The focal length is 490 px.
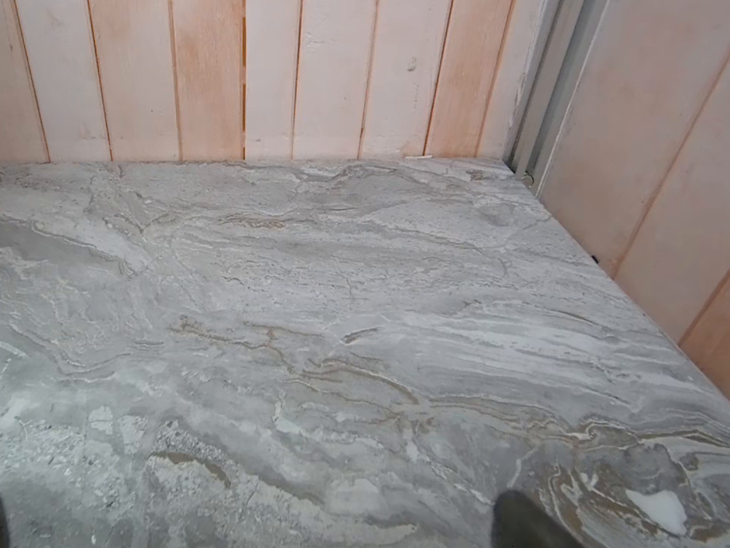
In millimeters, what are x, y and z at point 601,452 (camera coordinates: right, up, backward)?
(105, -77, -267)

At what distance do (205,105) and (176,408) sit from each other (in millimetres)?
310

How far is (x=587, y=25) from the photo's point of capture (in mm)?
458

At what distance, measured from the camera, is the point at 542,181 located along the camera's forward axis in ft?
1.760

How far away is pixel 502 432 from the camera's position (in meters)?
0.264

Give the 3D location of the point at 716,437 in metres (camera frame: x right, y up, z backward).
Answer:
(0.161, -0.072, -0.287)

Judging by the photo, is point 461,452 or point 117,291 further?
point 117,291

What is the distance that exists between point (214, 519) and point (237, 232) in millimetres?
203

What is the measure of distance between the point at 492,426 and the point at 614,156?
0.944 ft

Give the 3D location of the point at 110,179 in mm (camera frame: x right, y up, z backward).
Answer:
(-224, 77, -386)

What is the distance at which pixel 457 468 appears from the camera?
244 millimetres

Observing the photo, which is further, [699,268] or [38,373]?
[699,268]

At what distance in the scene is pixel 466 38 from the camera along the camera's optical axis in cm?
47.5

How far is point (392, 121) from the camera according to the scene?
50.3 cm

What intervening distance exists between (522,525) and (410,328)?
210 mm

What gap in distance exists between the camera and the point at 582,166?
49.2cm

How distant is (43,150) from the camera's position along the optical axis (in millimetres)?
426

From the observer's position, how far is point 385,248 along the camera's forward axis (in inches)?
14.40

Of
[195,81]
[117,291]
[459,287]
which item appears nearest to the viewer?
[117,291]

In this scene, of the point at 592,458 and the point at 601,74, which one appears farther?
the point at 601,74

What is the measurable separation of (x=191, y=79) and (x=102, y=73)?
84mm

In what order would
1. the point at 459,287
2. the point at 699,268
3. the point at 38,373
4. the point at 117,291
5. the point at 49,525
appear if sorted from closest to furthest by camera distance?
the point at 49,525
the point at 38,373
the point at 117,291
the point at 459,287
the point at 699,268

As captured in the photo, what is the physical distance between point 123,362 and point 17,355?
61mm
